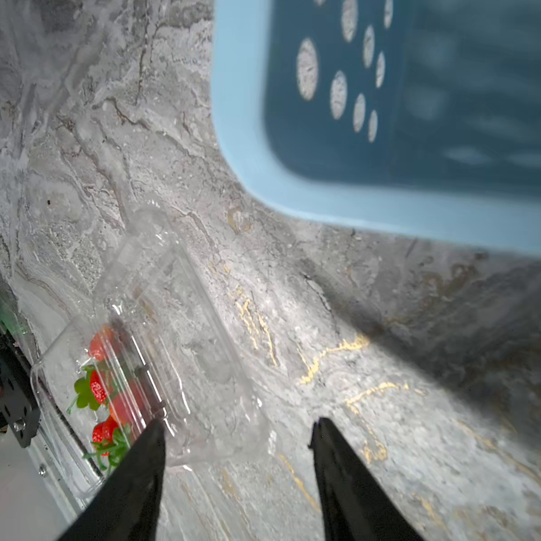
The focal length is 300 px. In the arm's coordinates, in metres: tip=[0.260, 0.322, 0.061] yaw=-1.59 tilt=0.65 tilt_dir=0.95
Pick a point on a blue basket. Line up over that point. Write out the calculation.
Blue basket: pixel (523, 145)
Spot straight below the gripper: (307, 371)
Gap right in the image ≈ 0.067 m
Gap up in the image ≈ 0.086 m
Image right, in the arm's axes = (cos(yaw), sin(yaw)) = (cos(-1.59), sin(-1.59)) = (-0.019, -1.000)
Image up, in the arm's axes = (-sin(yaw), cos(yaw)) = (1.000, -0.019)
Move = gap right × image right + gap up × image up = 0.067 × (-0.019, -1.000) + 0.086 × (1.000, -0.019) = (0.085, -0.069) m
New position = tip + move = (0.260, 0.322) + (0.085, -0.069) = (0.345, 0.253) m
Distance to move = √(0.085² + (-0.069)²) = 0.109 m
Lined up before moving (within 0.02 m)? 0.109 ≥ 0.02, so no
